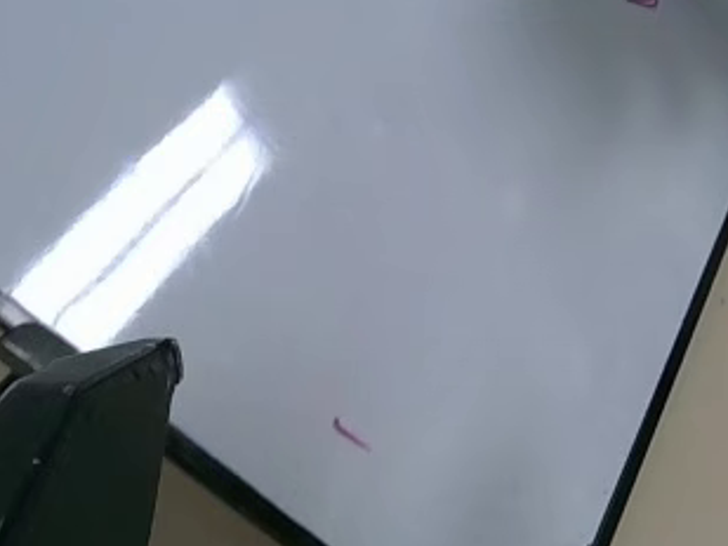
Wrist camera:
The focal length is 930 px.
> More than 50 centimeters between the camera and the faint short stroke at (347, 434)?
No
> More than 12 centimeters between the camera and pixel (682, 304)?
Yes
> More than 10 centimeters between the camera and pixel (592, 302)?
Yes
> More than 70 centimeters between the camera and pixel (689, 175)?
No
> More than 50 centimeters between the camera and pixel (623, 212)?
No
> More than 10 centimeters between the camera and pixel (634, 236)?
Yes
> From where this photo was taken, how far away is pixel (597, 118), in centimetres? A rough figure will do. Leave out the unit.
28
